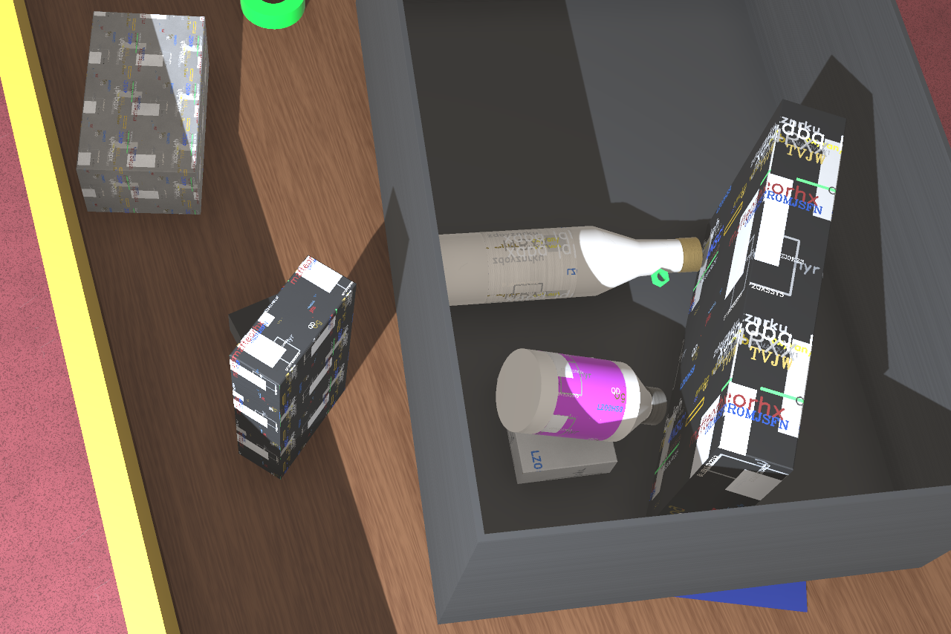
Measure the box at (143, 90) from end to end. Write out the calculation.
Real size: about 17.4 cm
Opposite edges: (137, 212), (148, 14)
Apparent size = sqrt((148 - 137)^2 + (212 - 14)^2) = 198 px
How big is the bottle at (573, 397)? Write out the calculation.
Real size: about 13.8 cm
Opposite edges: (496, 387), (665, 409)
Apparent size = sqrt((665 - 496)^2 + (409 - 387)^2) = 170 px
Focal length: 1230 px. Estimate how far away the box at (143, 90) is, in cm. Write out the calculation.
Distance from the camera = focal length * real size / apparent size = 1230 * 17.4 / 198 = 108.1 cm
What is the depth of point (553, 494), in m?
0.983
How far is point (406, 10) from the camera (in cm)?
118.4
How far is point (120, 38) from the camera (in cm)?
104.6
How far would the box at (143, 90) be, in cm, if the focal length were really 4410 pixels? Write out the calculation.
Distance from the camera = focal length * real size / apparent size = 4410 * 17.4 / 198 = 387.5 cm
